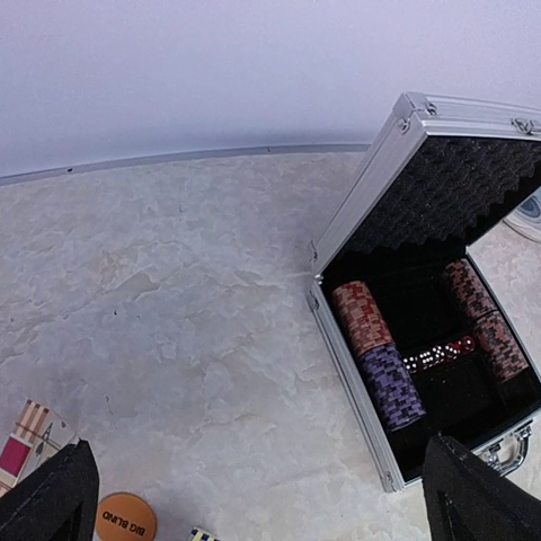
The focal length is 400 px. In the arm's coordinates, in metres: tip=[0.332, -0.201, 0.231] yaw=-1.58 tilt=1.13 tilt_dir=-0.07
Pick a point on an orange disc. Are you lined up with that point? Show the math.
Orange disc: at (125, 519)
Where the gripper would land if lowered vertically: (219, 515)
Offset right in the picture ≈ -0.072 m
Offset up in the picture ≈ -0.009 m
Picture right, in the arm's axes = (cos(yaw), sin(yaw)) = (cos(-1.58), sin(-1.58)) = (-0.009, -1.000)
Picture up, in the arm's axes = (-sin(yaw), cos(yaw)) = (1.000, -0.009)
Move = offset right × picture right + offset up × picture up = -0.072 × (-0.009, -1.000) + (-0.009) × (1.000, -0.009) = (-0.008, 0.072) m
Target = tip + move = (0.332, -0.201) + (-0.008, 0.072) = (0.324, -0.129) m
Distance to move = √((-0.008)² + 0.072²) = 0.072 m
Lined up (within 0.02 m)? 0.072 ≥ 0.02, so no
